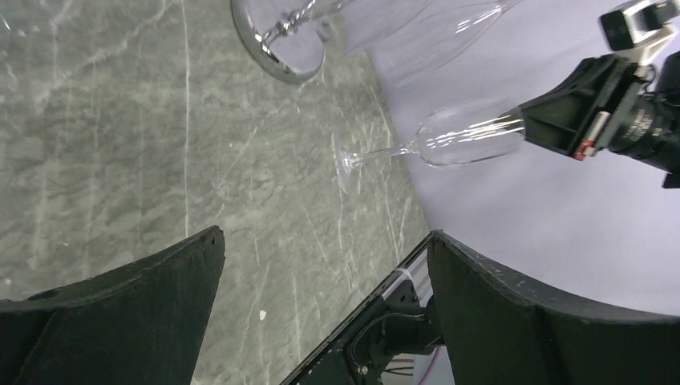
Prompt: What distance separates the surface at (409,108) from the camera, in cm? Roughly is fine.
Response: 70 cm

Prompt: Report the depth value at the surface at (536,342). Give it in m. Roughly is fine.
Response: 0.07 m

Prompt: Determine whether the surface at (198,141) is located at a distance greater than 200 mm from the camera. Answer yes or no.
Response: Yes

